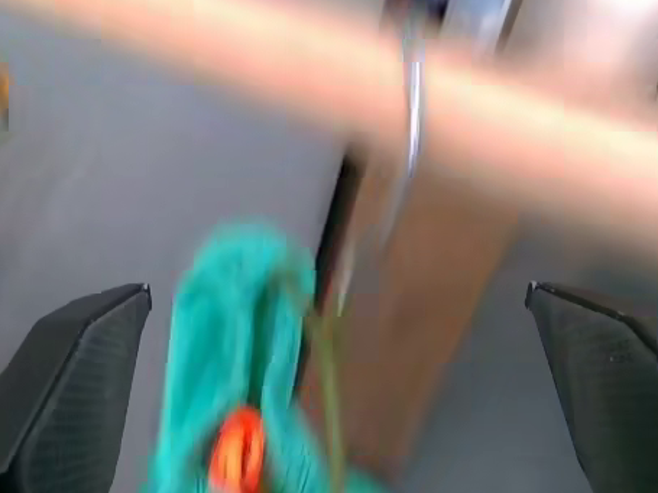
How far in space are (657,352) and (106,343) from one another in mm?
75

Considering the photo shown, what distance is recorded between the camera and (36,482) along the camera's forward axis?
6.0 cm

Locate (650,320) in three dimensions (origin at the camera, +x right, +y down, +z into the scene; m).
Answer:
(0.044, 0.010, 0.082)

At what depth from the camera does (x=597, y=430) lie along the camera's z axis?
0.290 ft

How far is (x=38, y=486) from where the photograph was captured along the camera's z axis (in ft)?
0.199

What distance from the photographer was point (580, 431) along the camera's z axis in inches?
3.69

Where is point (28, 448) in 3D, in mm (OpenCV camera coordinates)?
(-33, 22, 59)

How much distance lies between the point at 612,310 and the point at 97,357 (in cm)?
7.5

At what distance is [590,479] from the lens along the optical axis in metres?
0.090

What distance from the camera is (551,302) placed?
10.4 centimetres

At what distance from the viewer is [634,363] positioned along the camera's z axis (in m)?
0.080

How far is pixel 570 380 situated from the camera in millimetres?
97

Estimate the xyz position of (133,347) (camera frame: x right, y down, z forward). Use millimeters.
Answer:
(-35, 18, 98)

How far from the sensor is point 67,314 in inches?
3.21
